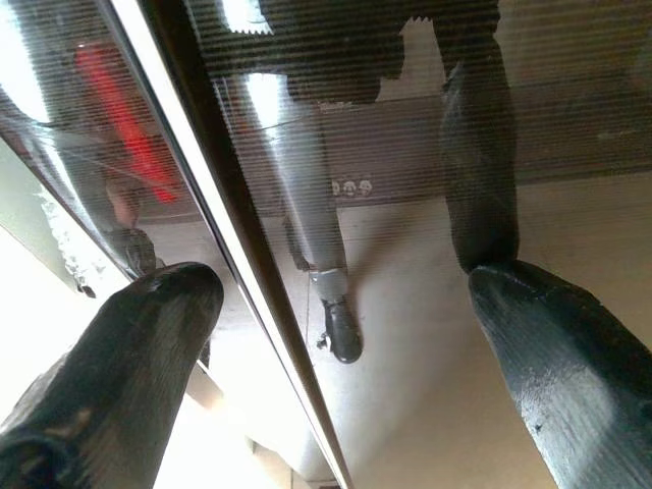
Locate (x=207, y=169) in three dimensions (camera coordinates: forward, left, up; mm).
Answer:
(72, 21, 13)

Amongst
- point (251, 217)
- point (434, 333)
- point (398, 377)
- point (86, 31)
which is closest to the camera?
point (86, 31)

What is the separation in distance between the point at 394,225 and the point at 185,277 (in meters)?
0.050

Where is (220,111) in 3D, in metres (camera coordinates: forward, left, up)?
(0.073, 0.019, 0.024)

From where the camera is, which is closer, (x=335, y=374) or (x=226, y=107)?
(x=226, y=107)

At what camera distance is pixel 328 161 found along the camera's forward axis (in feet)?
0.237

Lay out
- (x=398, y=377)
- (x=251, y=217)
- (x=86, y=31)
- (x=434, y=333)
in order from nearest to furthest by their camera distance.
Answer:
1. (x=86, y=31)
2. (x=251, y=217)
3. (x=434, y=333)
4. (x=398, y=377)

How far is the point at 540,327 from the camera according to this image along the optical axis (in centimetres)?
6.8

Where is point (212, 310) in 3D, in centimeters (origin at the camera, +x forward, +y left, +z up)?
(10.6, 2.9, -1.7)

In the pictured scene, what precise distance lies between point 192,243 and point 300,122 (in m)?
0.035

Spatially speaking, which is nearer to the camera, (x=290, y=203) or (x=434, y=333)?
(x=290, y=203)

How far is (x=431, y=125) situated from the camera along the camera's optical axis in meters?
0.080

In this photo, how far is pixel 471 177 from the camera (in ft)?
0.276

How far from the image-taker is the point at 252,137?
0.236 ft

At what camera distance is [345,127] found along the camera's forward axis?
73 millimetres

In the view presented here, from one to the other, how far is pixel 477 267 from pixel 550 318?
31 millimetres

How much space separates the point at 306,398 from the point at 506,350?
0.105m

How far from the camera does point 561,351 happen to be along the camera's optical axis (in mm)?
64

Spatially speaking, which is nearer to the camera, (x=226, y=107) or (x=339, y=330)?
(x=226, y=107)

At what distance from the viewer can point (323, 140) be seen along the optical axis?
0.070m

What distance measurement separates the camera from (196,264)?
0.094 m

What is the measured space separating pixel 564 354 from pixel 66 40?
0.297 feet
